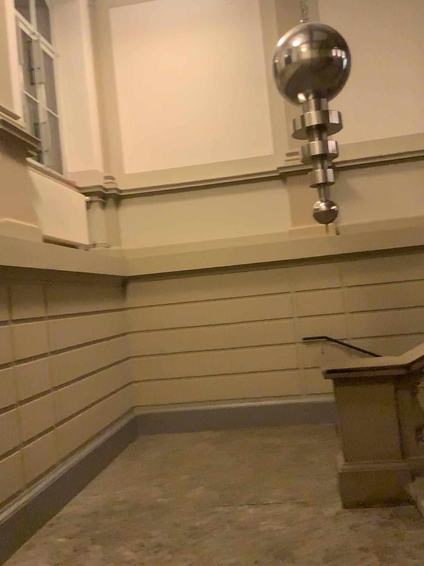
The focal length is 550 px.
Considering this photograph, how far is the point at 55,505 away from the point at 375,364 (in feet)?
8.87

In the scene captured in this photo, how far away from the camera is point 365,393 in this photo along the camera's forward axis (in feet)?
13.0

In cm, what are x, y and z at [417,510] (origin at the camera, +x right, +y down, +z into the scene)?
(130, 144, 356)

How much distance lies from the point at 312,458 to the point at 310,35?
346 cm

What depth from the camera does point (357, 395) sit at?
3.98 m

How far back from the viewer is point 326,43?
3.94 m

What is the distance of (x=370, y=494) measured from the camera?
12.8ft

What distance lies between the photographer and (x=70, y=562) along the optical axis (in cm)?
346

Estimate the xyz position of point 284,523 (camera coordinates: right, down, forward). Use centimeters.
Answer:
(48, 159, 371)

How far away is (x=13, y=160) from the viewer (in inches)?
177

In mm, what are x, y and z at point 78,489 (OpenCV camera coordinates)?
(-1124, 1737, 4712)

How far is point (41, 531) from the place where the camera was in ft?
13.0

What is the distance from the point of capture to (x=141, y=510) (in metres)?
4.17

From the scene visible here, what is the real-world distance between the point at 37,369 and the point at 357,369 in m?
2.50

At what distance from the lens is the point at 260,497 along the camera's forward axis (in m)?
4.19
